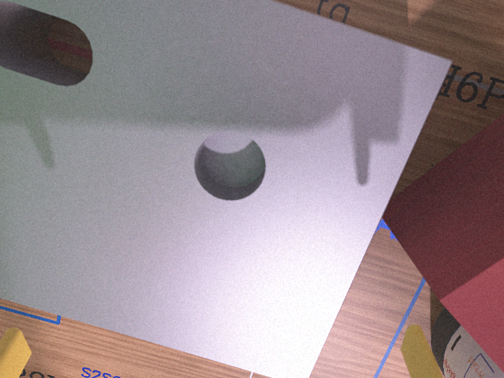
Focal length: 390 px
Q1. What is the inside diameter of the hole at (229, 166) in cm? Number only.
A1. 2.4

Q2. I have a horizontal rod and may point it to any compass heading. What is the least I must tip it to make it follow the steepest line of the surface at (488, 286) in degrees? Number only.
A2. 0

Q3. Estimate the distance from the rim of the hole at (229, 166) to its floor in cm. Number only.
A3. 1.5

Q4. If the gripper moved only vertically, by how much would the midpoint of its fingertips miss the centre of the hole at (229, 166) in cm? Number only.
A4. 3.5

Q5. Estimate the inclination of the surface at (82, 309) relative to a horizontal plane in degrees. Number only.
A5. 0

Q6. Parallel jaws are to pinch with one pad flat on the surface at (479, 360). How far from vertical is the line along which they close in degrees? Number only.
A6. 90

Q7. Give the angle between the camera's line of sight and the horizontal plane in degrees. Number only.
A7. 72

